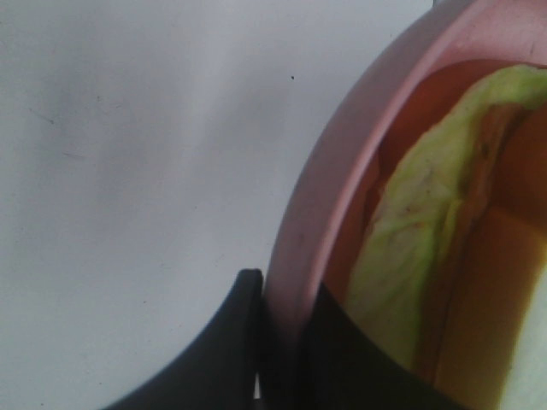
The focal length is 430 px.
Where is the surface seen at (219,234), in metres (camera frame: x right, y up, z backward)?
(-0.042, -0.035, -0.328)

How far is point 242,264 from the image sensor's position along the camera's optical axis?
344 mm

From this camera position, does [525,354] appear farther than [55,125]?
No

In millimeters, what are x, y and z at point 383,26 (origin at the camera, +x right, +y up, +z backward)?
(108, 158, -421)

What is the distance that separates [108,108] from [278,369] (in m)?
0.228

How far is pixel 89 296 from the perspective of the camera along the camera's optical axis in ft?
0.901

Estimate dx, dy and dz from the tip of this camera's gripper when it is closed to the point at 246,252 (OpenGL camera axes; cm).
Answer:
(-2.2, -2.1, -22.5)

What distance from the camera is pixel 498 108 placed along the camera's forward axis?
4.58 inches

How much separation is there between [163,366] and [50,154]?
0.551 feet

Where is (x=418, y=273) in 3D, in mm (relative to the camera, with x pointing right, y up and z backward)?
(41, -24, -122)

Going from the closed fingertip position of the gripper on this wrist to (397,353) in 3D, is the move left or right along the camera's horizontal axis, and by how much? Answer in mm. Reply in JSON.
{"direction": "right", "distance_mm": 36}

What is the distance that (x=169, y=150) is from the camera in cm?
29.7

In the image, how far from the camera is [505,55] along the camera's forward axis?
0.434 ft

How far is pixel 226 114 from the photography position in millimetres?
322

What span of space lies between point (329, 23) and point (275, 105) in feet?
0.310

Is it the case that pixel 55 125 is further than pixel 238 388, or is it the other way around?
pixel 55 125

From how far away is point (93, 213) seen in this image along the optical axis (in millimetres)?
271

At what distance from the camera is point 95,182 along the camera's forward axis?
270 millimetres

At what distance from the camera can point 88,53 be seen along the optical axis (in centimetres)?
26.1

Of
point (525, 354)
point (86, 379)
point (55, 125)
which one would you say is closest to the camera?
point (525, 354)

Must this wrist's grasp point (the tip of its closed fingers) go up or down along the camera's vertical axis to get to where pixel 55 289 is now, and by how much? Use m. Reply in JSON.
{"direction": "down", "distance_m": 0.030}

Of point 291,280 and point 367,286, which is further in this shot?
point 367,286

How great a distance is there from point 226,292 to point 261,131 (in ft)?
0.432

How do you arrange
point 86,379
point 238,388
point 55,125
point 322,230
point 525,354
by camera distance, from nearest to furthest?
1. point 238,388
2. point 322,230
3. point 525,354
4. point 55,125
5. point 86,379

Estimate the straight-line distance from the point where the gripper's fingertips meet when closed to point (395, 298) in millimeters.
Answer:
34

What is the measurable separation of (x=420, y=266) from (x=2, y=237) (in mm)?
230
